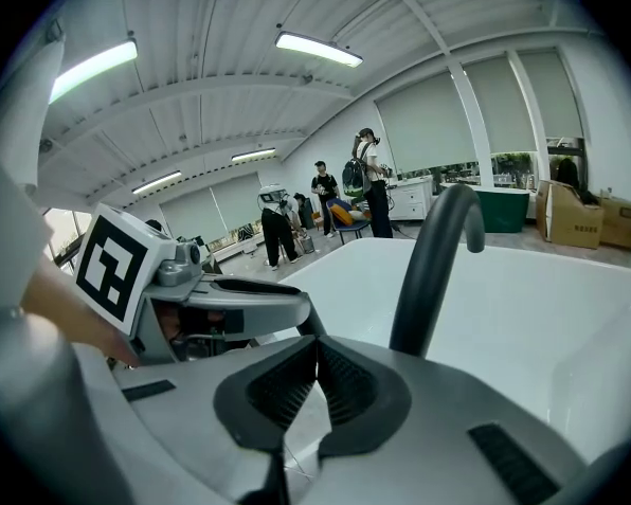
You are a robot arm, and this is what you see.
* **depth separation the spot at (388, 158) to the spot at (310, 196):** 1.96 m
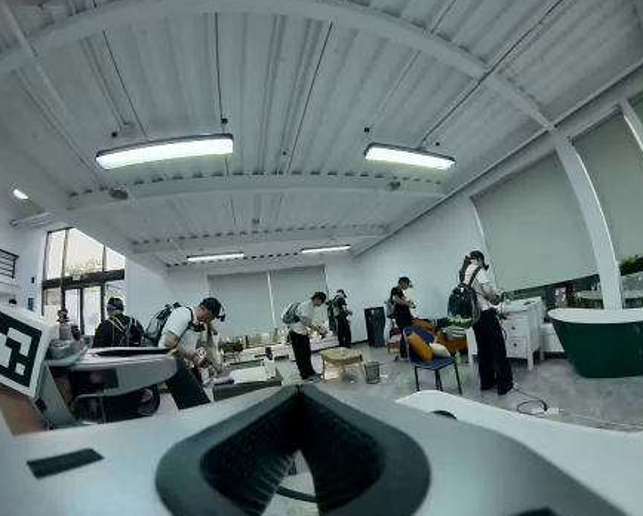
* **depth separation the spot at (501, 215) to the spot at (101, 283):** 1.71 m
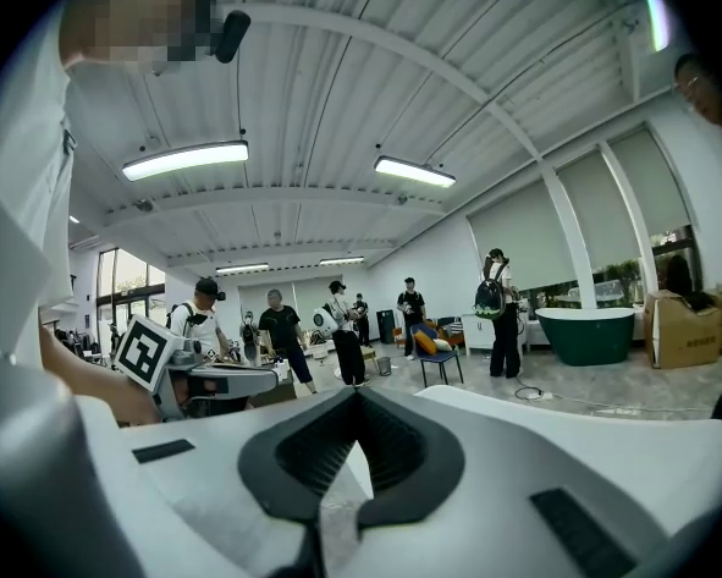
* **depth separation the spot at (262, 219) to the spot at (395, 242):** 2.04 m
